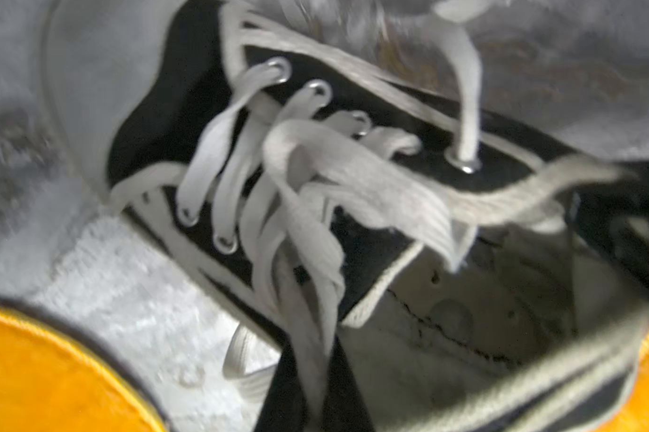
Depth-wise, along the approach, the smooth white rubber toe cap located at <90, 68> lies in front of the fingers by 3.2 inches.
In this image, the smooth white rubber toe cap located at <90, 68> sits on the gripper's left.
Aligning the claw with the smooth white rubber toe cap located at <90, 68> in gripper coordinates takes 3.9 inches left and 2.5 inches up.
